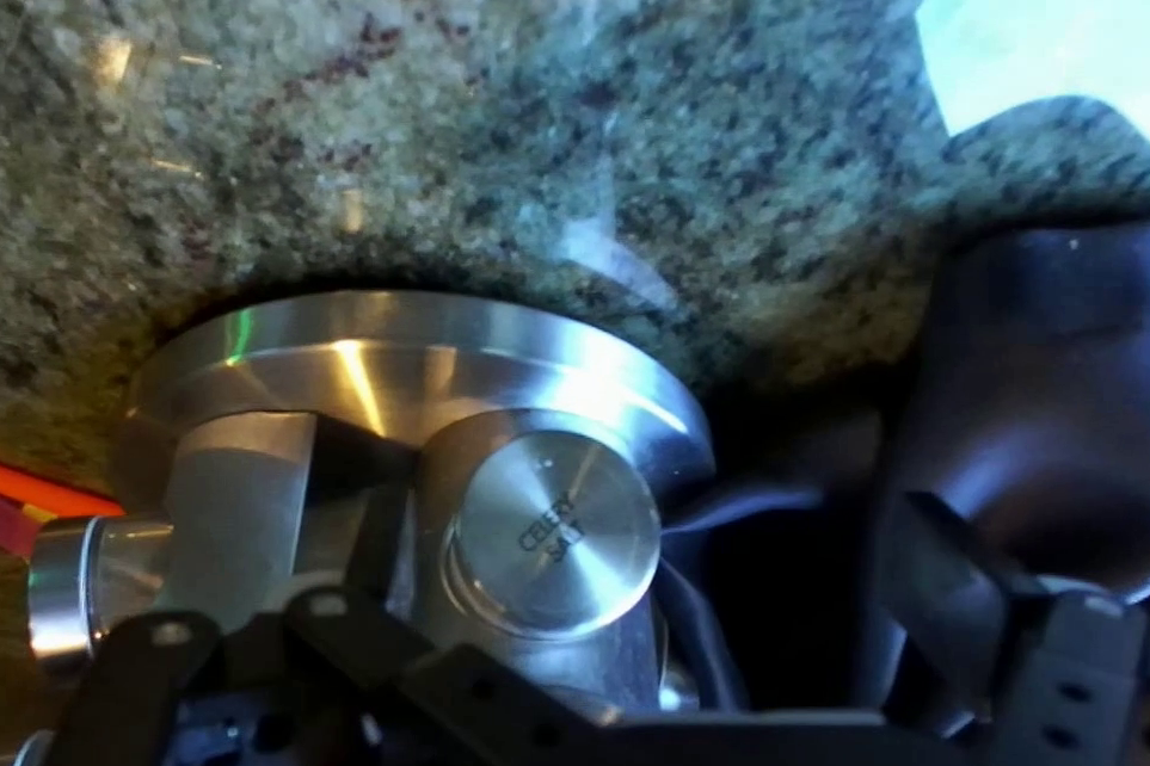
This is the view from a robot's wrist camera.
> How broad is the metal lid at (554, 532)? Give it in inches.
1.7 in
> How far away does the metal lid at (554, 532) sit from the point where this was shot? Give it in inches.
7.5 in
